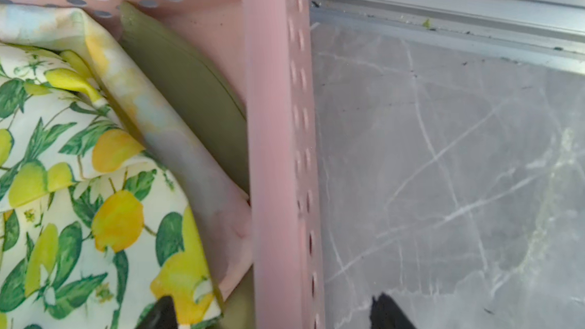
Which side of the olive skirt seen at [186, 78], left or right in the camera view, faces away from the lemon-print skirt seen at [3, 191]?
Right.

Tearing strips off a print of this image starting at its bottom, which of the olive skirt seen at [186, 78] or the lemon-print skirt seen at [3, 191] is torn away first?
The lemon-print skirt.

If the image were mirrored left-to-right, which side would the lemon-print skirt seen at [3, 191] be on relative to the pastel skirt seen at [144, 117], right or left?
Right.

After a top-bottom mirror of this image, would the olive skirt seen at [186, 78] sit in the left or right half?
Left.

